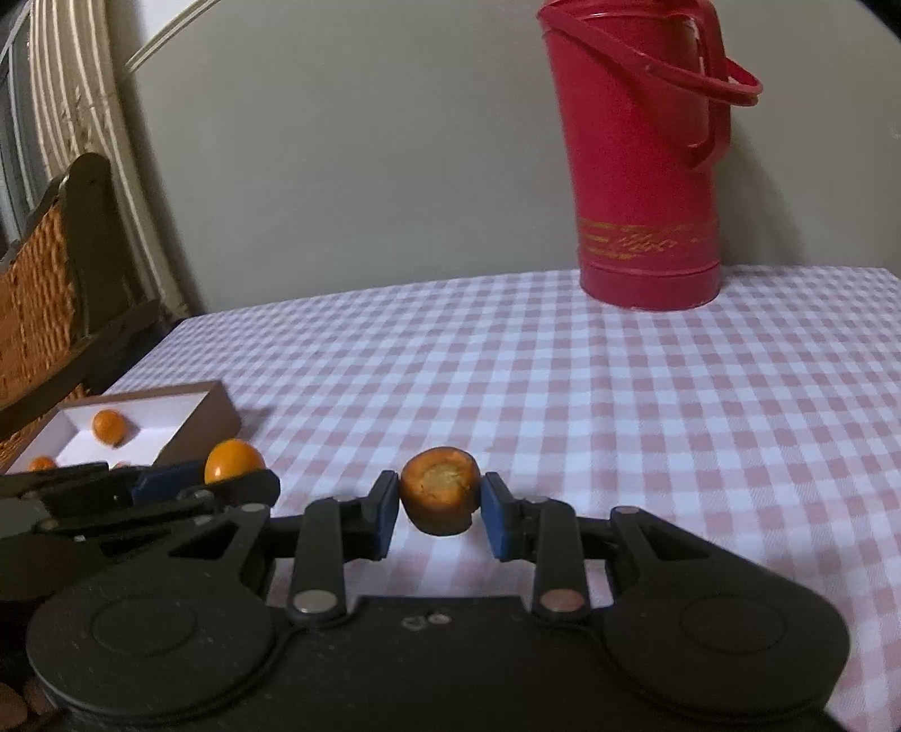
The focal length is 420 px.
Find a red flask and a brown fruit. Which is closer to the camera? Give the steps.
Red flask: at (620, 90), depth ~ 24.6 cm
Brown fruit: at (439, 483), depth ~ 13.4 cm
Compare the depths: 13.4 < 24.6
Closer to the camera: brown fruit
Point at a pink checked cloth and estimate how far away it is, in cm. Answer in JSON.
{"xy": [746, 418], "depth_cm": 20.7}
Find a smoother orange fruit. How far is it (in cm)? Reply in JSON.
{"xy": [232, 458], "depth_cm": 17.3}
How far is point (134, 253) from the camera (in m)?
0.617
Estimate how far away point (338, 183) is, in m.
0.513
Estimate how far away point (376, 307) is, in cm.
48.3
